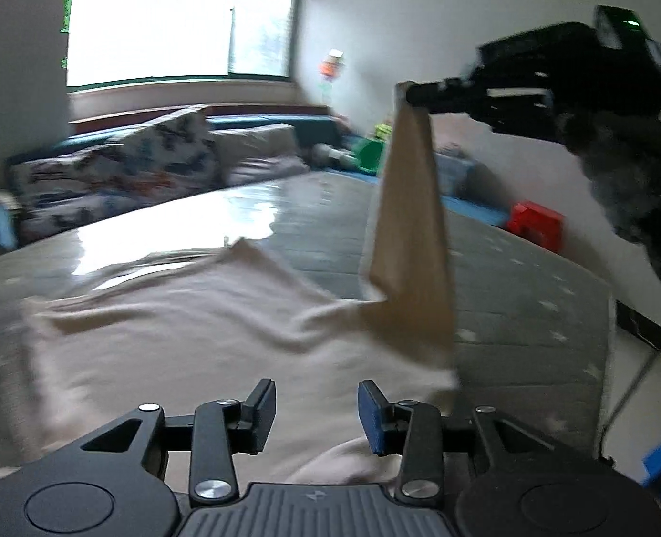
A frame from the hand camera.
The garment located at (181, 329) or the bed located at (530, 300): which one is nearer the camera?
the garment
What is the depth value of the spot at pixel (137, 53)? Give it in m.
2.022 m
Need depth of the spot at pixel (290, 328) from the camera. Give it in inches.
11.8 in
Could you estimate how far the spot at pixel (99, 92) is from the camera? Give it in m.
1.851 m
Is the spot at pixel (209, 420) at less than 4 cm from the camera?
no
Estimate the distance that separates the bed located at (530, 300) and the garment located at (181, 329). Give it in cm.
40.1 cm
